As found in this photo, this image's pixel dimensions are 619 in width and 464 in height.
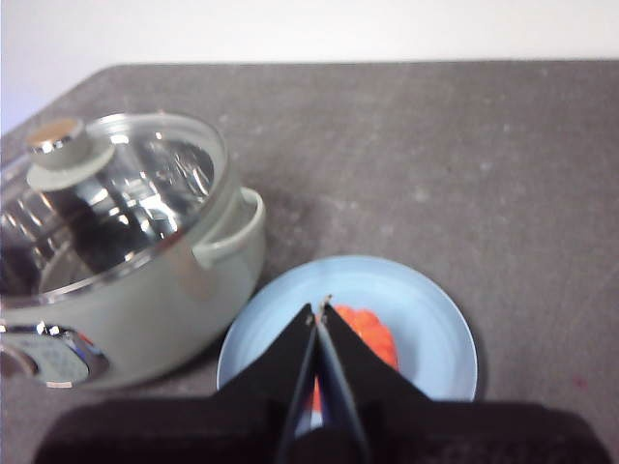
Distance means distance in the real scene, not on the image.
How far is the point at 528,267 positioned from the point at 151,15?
842 mm

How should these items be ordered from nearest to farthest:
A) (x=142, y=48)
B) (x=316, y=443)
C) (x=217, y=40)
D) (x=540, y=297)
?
(x=316, y=443) → (x=540, y=297) → (x=217, y=40) → (x=142, y=48)

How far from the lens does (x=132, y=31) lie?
2.999ft

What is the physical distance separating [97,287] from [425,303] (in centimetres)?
25.6

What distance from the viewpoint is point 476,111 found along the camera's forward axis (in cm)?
59.0

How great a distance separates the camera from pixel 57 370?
317 millimetres

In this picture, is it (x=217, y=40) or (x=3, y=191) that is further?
(x=217, y=40)

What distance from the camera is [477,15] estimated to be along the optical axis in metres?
0.659

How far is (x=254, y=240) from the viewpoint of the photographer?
381mm

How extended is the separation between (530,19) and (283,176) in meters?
0.430

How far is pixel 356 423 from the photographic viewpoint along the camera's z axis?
0.075 metres

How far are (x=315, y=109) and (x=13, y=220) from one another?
0.427 m

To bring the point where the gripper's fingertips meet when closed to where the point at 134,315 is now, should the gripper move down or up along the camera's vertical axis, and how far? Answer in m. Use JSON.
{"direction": "down", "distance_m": 0.034}

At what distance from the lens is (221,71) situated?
0.853 m

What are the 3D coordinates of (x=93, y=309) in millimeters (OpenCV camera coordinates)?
(-149, 53, 293)

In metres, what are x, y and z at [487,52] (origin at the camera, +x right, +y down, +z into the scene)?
(0.268, -0.280, 0.689)

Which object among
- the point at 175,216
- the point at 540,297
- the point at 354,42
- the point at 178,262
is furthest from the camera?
the point at 354,42

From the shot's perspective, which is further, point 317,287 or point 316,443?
point 317,287

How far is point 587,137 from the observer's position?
1.673ft

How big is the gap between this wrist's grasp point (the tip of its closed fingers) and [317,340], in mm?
23

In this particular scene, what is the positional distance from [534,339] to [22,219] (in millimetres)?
462

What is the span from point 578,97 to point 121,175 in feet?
1.872

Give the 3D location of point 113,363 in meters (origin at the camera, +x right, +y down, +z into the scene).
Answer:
(-0.152, 0.099, 0.326)

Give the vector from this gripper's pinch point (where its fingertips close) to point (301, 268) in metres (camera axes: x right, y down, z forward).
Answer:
(-0.015, 0.010, 0.280)

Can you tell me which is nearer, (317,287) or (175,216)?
(317,287)

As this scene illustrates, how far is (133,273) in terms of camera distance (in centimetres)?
29.3

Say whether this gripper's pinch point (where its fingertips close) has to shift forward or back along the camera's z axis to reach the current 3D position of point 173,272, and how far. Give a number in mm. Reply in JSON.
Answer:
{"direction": "forward", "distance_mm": 178}
